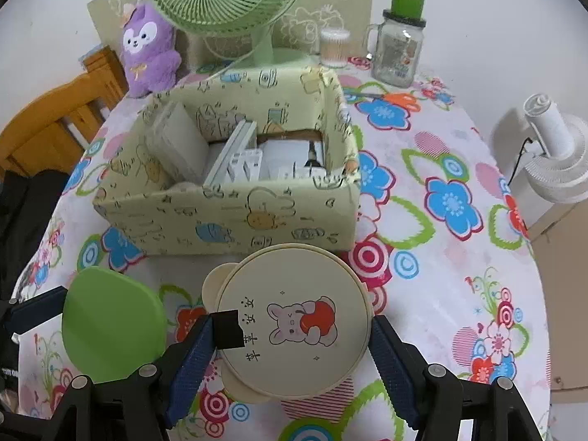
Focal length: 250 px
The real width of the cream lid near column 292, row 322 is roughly 2.4 inches.
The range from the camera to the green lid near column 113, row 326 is 4.4 inches.
